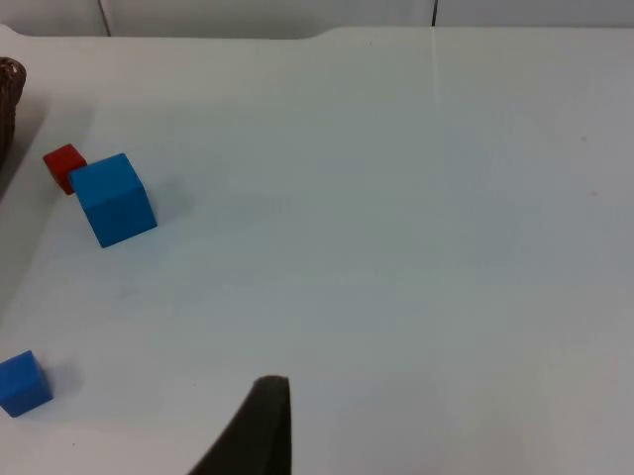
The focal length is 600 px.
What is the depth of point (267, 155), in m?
0.584
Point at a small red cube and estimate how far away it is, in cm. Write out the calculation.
Pixel: (62, 160)
Opposite edges: (54, 176), (84, 159)
Span in pixels = sqrt((84 - 54)^2 + (176 - 159)^2) = 34 px
Real span: about 3.0 cm
Distance = focal length * real span / span in pixels = 600 * 3.0 / 34 = 52.9 cm
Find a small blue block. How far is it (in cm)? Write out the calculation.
Pixel: (109, 188)
Opposite edges: (98, 162), (128, 236)
Span in pixels = sqrt((128 - 98)^2 + (236 - 162)^2) = 80 px
Real span: about 6.6 cm
Distance = focal length * real span / span in pixels = 600 * 6.6 / 80 = 49.5 cm
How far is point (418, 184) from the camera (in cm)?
55.2
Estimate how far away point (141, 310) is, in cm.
46.9
